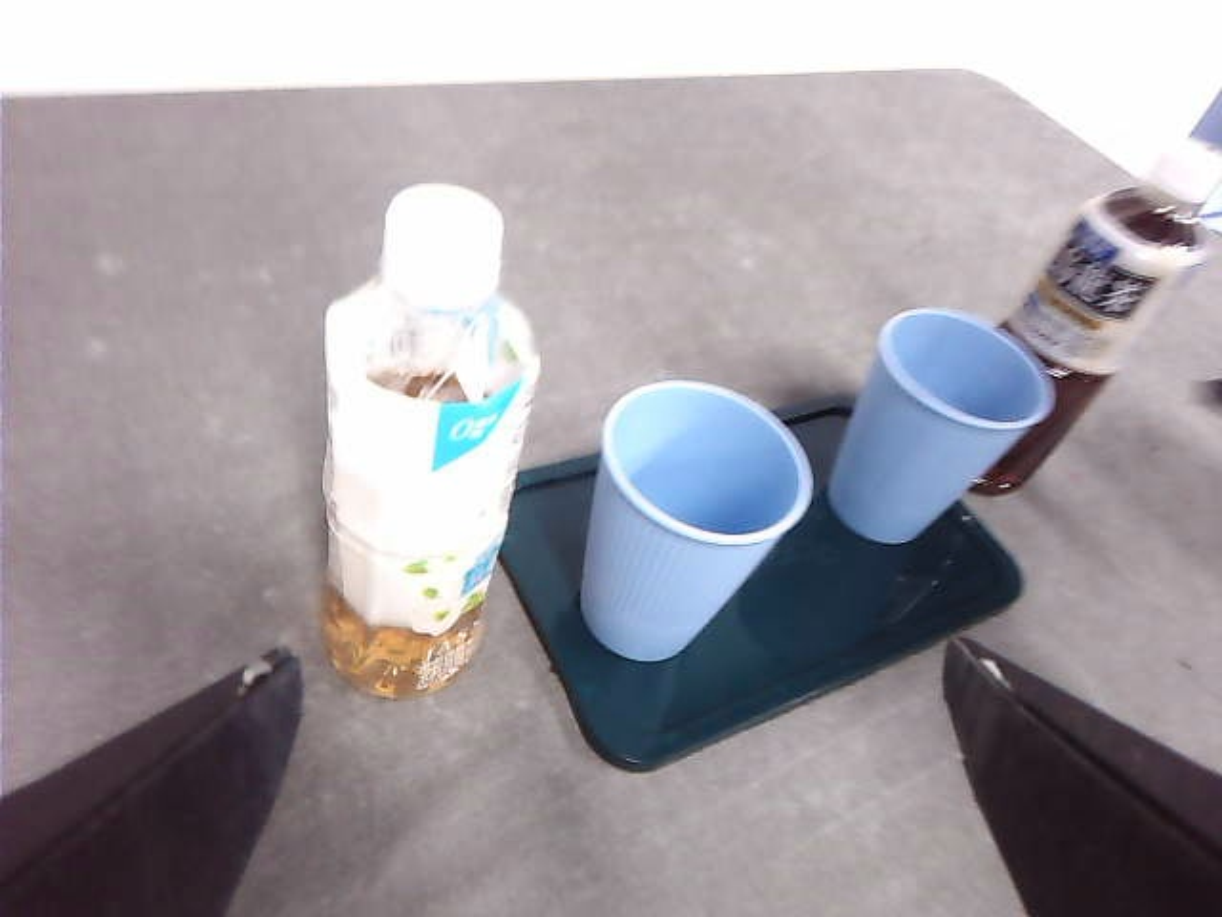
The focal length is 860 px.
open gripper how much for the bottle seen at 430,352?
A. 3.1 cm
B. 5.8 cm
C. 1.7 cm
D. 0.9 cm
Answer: B. 5.8 cm
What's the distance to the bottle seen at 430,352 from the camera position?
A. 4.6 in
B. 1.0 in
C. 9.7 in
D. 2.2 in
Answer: C. 9.7 in
